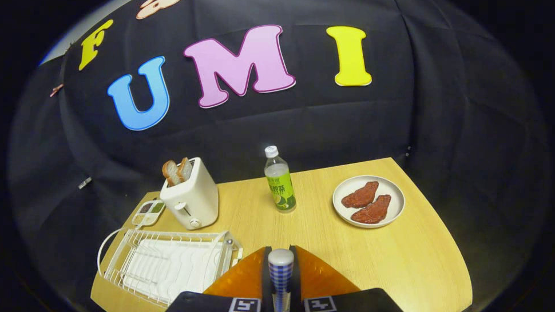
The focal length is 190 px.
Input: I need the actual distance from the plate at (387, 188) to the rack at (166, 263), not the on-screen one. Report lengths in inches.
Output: Close to 26.9 inches.
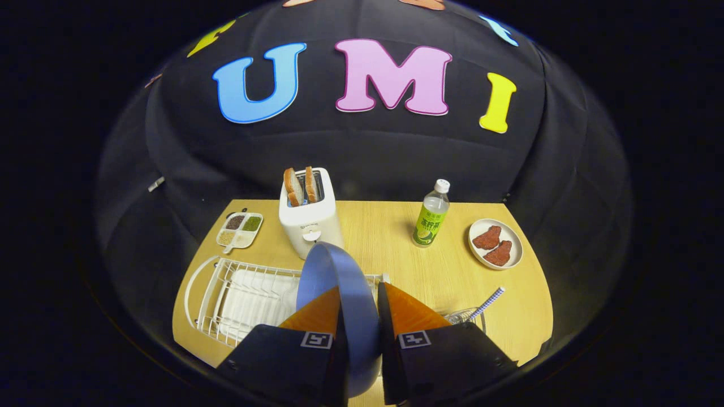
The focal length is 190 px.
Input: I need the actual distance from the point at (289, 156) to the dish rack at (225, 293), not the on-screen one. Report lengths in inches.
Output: Close to 20.7 inches.
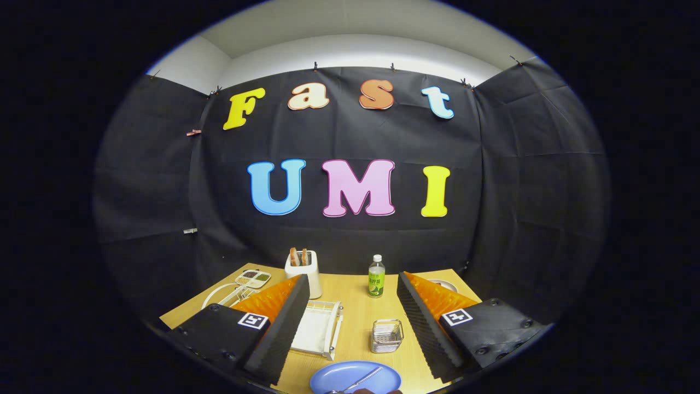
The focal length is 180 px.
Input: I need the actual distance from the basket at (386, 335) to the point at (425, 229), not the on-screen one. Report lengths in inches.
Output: Close to 25.9 inches.
